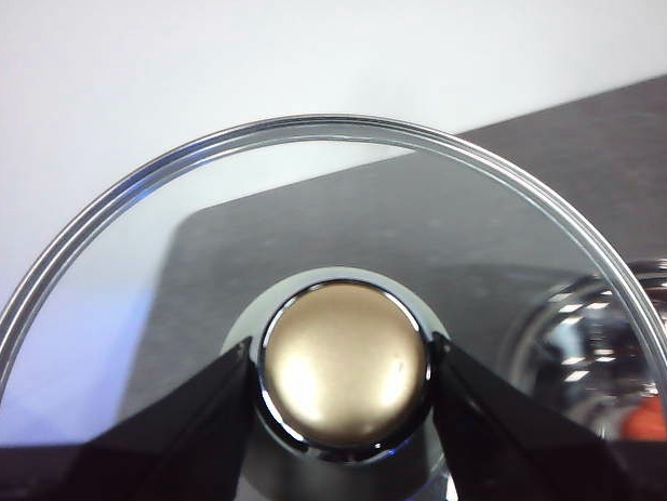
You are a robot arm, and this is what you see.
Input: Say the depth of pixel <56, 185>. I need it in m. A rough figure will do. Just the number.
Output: 0.83
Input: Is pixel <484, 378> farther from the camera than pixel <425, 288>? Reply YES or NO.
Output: NO
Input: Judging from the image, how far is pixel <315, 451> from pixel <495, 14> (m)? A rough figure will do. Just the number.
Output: 0.74
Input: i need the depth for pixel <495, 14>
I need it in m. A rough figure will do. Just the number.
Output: 0.69
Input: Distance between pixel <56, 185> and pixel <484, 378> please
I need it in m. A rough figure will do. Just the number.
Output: 0.89
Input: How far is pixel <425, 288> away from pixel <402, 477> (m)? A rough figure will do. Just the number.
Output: 0.50
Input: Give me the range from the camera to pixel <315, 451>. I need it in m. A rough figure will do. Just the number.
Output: 0.10
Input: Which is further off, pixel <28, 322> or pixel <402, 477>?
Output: pixel <28, 322>
